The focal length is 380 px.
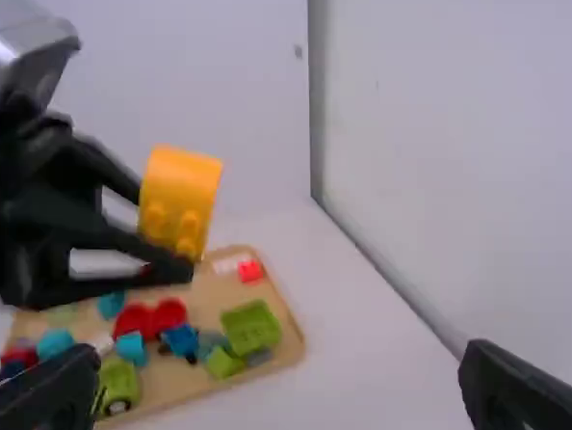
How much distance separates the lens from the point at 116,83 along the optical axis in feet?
2.03

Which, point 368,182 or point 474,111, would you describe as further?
point 368,182

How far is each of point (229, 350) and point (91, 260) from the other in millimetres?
363

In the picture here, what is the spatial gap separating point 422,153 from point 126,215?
21.17 inches

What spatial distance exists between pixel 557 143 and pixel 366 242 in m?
0.40

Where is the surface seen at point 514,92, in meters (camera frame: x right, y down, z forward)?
(0.215, -0.115, 0.358)

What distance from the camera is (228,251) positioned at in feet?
2.23

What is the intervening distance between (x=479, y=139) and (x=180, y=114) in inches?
19.22

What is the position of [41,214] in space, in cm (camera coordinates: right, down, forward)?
(-10.3, 0.0, 15.6)

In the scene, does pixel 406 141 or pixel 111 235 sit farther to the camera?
pixel 406 141

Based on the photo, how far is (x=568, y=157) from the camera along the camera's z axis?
32.3 centimetres

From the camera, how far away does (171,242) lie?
0.18m

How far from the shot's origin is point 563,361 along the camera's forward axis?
1.193 feet

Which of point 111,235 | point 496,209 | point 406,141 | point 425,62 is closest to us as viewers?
point 111,235

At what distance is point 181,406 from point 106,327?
183mm

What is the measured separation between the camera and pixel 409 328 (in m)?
0.52

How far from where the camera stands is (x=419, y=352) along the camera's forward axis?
48.7cm

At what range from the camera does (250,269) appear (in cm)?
61.0

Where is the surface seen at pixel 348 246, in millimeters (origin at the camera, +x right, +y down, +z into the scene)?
(114, 58, 695)

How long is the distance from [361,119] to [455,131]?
21.3 centimetres

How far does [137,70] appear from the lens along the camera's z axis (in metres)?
0.62

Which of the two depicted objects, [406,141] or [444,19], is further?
[406,141]

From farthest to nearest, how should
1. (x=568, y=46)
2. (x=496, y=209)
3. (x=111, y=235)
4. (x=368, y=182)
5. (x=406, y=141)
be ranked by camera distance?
(x=368, y=182) > (x=406, y=141) > (x=496, y=209) > (x=568, y=46) > (x=111, y=235)
